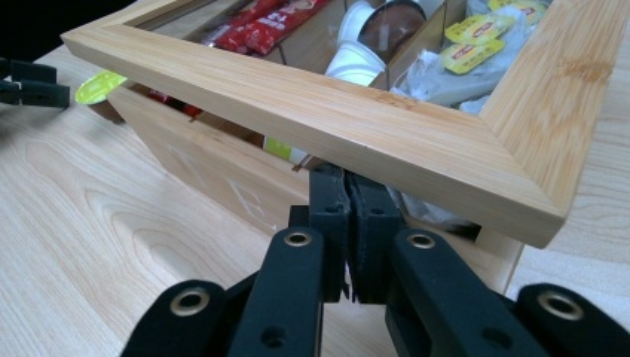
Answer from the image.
In the real scene, pixel (137, 128) and pixel (410, 281) are separated by 8 inches, point to point.
Pixel (409, 255) lies at roughly 3 inches from the camera.
The straight-line distance between pixel (409, 255) and pixel (260, 26) is 7 inches.
Between pixel (137, 128) and pixel (345, 252), the nearer to the camera turns out to be pixel (345, 252).
Measured from the camera, pixel (260, 26) is 8 inches away.
Pixel (590, 250) has a depth from the camera of 6 inches.
Pixel (291, 265) and pixel (590, 250) sit about 7 inches from each other.
